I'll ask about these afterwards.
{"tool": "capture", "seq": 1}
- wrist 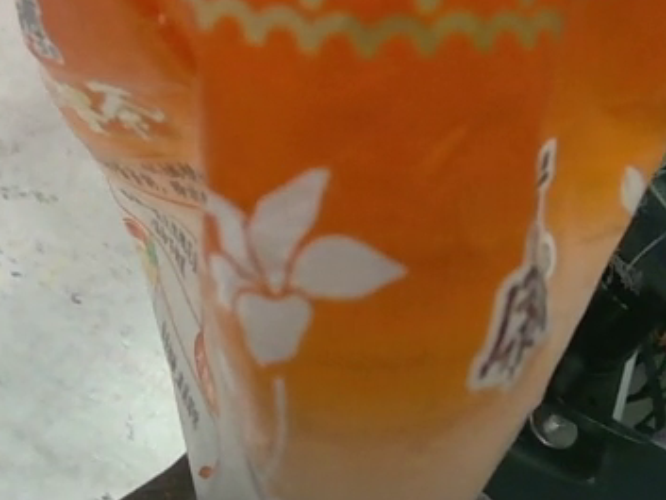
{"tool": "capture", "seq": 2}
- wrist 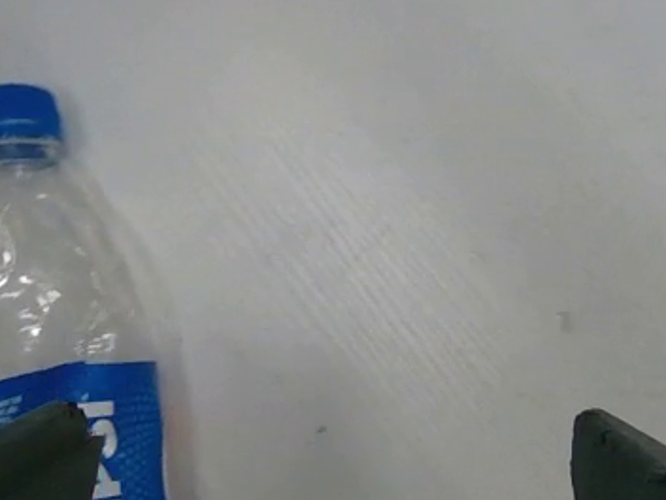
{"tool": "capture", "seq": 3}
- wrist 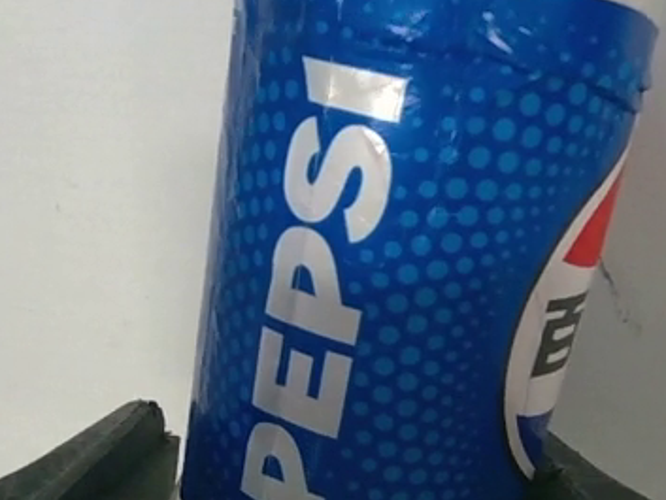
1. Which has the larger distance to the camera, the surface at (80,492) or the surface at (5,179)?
The surface at (5,179) lies farther out.
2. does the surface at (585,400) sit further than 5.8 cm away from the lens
Yes
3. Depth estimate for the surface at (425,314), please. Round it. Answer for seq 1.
Somewhere near 6 cm.
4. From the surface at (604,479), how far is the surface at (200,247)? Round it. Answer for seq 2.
I'd say 19 cm.
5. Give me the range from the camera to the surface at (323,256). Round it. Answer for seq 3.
It's roughly 9 cm from the lens.
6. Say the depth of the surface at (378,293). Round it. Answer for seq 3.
Somewhere near 9 cm.
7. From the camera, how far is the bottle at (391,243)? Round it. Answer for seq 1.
That's 5 cm.
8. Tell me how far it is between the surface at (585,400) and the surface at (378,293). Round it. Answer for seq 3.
I'd say 7 cm.
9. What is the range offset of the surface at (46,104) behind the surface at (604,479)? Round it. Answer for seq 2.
The surface at (46,104) is 15 cm farther back.
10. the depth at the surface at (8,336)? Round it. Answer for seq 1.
About 39 cm.
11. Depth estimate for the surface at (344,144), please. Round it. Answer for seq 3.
Estimated at 9 cm.
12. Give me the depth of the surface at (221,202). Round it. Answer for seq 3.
It's about 11 cm away.
